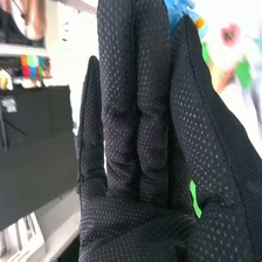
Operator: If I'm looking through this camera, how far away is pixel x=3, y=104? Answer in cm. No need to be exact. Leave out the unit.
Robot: 57
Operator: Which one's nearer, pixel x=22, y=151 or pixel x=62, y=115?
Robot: pixel x=22, y=151
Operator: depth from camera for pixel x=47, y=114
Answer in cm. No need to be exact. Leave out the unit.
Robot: 70
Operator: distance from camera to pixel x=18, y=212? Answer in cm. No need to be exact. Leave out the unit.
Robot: 62
